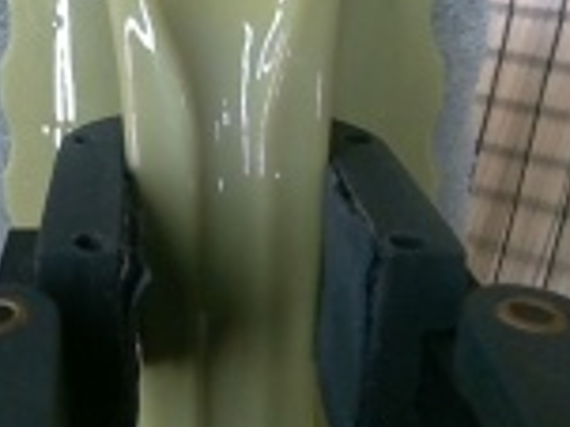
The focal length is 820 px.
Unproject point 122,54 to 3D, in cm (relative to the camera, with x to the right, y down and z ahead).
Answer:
(-1.8, -1.7, 8.8)

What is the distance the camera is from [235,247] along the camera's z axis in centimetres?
9.1

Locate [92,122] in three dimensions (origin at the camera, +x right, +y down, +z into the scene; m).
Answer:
(-0.025, -0.011, 0.102)

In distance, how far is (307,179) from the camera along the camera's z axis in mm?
91

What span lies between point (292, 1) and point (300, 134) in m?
0.01

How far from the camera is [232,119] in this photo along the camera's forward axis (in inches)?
3.48

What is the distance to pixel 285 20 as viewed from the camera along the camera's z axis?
0.09 m

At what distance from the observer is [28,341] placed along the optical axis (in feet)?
0.22

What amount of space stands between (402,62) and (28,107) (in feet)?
0.16

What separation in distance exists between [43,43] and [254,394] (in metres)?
0.05

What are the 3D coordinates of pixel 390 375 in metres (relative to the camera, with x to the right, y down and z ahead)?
(0.010, 0.016, 0.085)

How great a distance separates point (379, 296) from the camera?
8.1 centimetres

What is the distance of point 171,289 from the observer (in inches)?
3.58

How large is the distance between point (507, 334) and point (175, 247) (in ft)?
0.11

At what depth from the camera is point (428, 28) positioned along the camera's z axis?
0.359 ft

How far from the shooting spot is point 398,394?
0.09 m

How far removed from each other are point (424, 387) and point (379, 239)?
15 mm

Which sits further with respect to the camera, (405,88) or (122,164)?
(405,88)

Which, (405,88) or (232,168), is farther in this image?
(405,88)

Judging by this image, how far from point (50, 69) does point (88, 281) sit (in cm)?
4.0
